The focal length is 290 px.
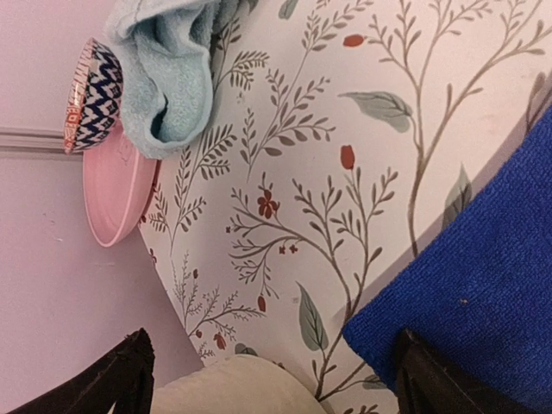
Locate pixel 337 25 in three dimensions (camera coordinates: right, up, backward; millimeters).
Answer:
(28, 79, -112)

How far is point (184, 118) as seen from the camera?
0.15 meters

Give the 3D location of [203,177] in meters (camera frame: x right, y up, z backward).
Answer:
(-0.044, 0.016, -0.179)

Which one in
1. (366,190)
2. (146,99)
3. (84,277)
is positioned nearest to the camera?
(366,190)

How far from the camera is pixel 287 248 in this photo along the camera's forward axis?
0.439 ft

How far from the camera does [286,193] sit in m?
0.13

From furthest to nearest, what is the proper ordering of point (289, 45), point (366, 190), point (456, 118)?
point (289, 45) → point (366, 190) → point (456, 118)

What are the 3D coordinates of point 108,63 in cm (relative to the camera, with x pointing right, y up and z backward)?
(-14.3, 12.1, -20.8)

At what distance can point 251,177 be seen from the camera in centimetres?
14.9

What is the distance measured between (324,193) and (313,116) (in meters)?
0.03

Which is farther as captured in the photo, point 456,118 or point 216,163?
point 216,163

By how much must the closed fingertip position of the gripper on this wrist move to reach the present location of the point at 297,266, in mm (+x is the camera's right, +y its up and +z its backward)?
(11, 23, -36)

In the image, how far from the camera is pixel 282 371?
128 mm

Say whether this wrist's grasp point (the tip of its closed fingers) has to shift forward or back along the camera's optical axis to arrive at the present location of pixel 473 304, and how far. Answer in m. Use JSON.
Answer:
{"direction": "back", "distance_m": 0.017}

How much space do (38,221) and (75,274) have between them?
84mm

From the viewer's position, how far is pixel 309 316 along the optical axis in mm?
125

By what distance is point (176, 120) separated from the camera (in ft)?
0.51

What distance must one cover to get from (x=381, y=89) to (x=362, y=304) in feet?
0.28

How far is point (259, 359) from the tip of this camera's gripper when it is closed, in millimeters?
55

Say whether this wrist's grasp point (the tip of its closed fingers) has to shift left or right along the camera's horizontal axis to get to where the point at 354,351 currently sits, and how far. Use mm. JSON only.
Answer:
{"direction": "right", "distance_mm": 33}

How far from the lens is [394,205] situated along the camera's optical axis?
0.10 m

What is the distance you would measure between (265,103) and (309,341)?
0.12 metres

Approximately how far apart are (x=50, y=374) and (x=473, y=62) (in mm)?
326

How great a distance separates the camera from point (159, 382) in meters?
0.22

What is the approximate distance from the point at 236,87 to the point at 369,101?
82 mm

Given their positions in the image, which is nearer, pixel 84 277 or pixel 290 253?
pixel 290 253

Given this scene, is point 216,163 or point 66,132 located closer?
point 216,163
